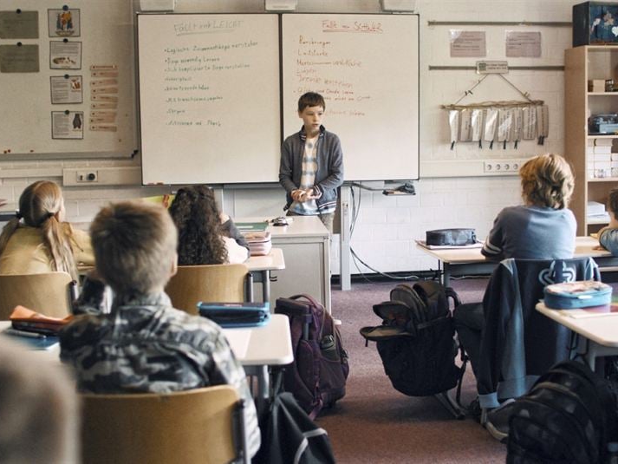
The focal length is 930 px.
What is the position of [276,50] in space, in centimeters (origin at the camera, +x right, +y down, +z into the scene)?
(-23, -131, 673)

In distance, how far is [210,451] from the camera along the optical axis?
6.64ft

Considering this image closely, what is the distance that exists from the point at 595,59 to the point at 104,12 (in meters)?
3.72

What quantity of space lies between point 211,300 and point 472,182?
13.7 feet

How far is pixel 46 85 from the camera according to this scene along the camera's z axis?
22.3ft

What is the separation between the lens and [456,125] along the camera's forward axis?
7113 millimetres

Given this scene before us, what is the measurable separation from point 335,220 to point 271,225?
1.84 metres

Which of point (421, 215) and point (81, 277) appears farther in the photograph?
point (421, 215)

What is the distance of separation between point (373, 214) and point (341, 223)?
43cm

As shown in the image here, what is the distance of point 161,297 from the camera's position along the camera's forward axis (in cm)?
204

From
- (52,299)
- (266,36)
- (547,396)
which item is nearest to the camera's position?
(547,396)

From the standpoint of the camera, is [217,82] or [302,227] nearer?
[302,227]

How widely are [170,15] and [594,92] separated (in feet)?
10.4

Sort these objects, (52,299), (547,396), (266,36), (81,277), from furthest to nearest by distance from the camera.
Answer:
(266,36), (81,277), (52,299), (547,396)

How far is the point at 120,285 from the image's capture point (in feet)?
6.65

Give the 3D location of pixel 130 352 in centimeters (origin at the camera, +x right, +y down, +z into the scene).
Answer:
(-37, 25, 197)

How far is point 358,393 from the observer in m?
4.36

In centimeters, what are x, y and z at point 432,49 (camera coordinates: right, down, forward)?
(94, -139, 703)

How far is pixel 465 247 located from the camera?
14.9 feet

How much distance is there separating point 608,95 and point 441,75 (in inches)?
54.1

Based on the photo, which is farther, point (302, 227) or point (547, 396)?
point (302, 227)

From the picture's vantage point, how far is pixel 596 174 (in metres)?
7.06

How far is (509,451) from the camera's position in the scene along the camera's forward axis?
290cm
